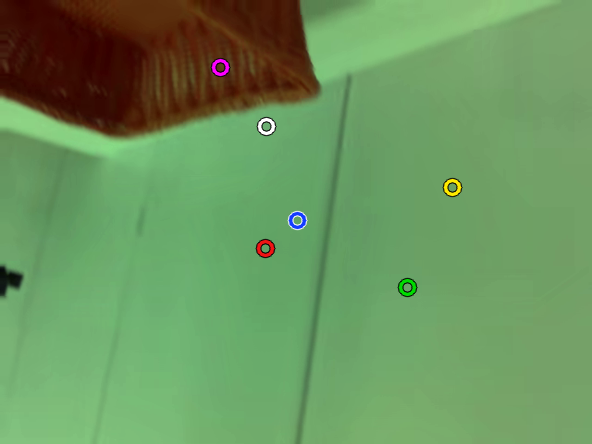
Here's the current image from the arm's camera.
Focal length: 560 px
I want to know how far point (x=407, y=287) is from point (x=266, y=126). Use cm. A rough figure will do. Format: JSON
{"estimate_cm": 29}
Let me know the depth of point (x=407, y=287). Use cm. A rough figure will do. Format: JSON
{"estimate_cm": 46}
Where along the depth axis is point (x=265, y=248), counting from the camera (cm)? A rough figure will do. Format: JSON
{"estimate_cm": 61}
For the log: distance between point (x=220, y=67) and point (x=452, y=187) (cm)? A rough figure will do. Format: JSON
{"estimate_cm": 22}
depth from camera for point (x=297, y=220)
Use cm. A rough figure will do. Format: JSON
{"estimate_cm": 58}
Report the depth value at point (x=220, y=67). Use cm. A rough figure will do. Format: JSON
{"estimate_cm": 48}
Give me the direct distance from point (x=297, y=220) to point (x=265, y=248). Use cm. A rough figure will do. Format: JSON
{"estimate_cm": 5}
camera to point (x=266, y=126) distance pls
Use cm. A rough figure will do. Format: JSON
{"estimate_cm": 66}
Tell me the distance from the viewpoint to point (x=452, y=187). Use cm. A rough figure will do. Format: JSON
{"estimate_cm": 45}
